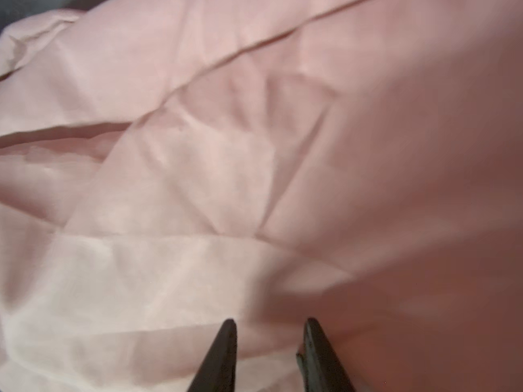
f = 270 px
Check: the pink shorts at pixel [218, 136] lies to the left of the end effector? yes
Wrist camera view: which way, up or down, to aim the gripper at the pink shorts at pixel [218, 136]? up
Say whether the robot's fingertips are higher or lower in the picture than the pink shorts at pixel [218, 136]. lower
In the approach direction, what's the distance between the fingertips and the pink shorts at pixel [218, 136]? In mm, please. 29
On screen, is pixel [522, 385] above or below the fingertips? below
